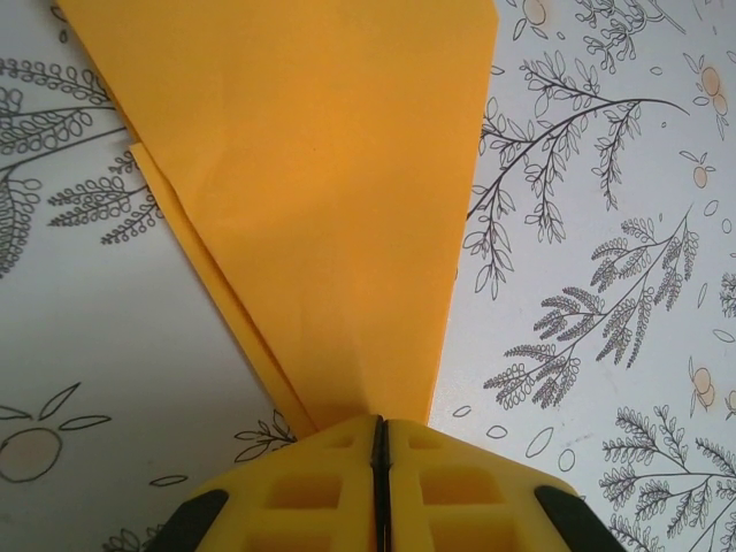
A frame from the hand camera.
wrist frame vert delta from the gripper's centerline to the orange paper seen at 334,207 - up by 4.3 centimeters
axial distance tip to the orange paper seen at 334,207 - 2.3 centimeters
